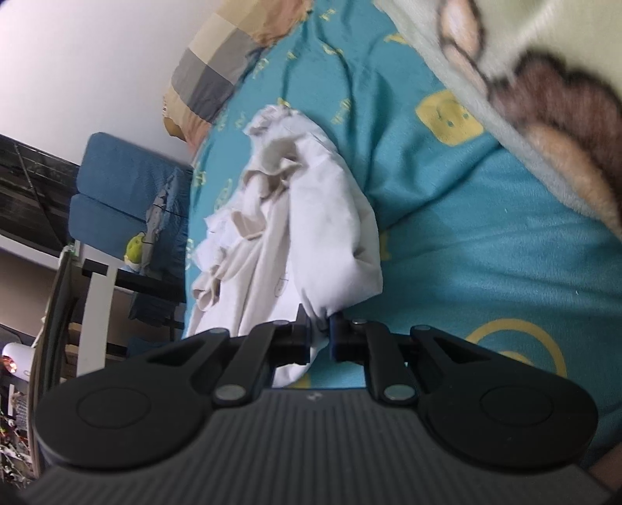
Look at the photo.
<question>Work out which of the spot at (76, 301) and the spot at (128, 393) is closer to the camera.
[A] the spot at (76, 301) [B] the spot at (128, 393)</question>
<answer>[B] the spot at (128, 393)</answer>
<question>Tell me how far into the scene the spot at (463, 25) sits, measured from the camera.
[A] 9cm [B] 5cm</question>
<answer>[A] 9cm</answer>
<question>The spot at (315, 112) and the spot at (383, 187): which one is nearer to the camera?
[A] the spot at (383, 187) [B] the spot at (315, 112)</question>
<answer>[A] the spot at (383, 187)</answer>
<question>Depth of the spot at (239, 160) from the viewer?
[A] 56cm [B] 80cm</question>
<answer>[A] 56cm</answer>
